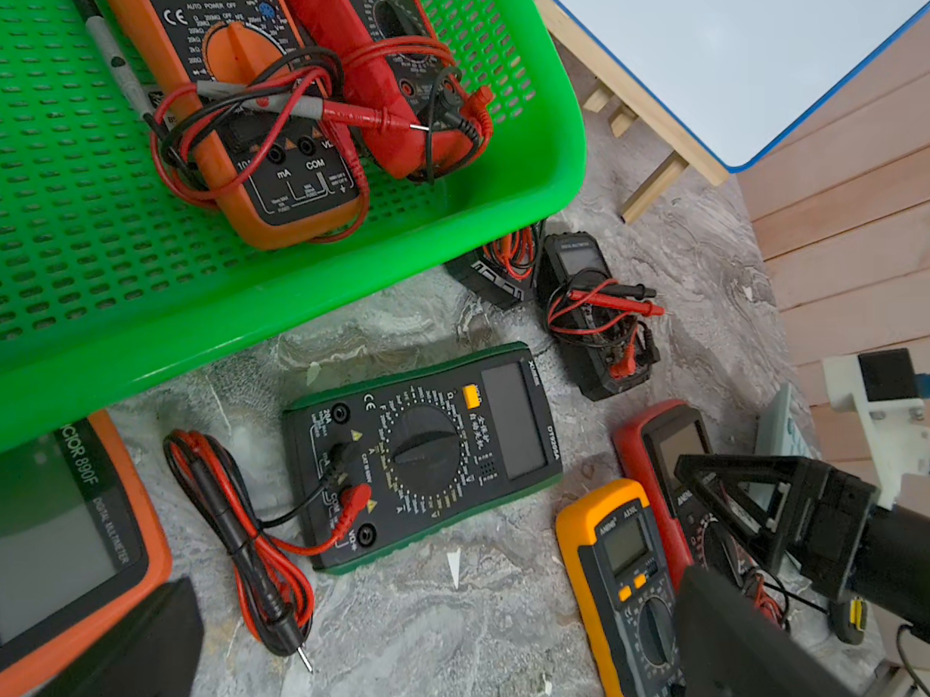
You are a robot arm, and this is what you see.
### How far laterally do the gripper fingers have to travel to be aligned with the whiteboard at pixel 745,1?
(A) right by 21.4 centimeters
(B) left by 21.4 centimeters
(A) right by 21.4 centimeters

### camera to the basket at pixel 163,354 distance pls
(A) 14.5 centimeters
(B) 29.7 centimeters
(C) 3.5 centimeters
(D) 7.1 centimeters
(A) 14.5 centimeters

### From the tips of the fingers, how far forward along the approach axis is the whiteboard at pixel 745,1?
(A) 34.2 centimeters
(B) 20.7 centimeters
(A) 34.2 centimeters

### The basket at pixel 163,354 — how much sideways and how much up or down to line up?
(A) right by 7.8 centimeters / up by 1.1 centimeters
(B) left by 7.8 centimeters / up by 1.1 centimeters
(B) left by 7.8 centimeters / up by 1.1 centimeters

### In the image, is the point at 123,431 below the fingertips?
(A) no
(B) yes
(A) no

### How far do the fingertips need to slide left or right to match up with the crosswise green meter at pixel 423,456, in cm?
left by 0.8 centimeters

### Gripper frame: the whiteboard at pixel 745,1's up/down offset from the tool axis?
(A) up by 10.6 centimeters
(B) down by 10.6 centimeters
(A) up by 10.6 centimeters

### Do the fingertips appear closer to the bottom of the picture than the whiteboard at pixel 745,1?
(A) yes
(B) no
(A) yes

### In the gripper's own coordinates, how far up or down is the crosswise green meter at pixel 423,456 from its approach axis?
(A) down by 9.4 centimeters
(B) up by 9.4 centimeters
(A) down by 9.4 centimeters

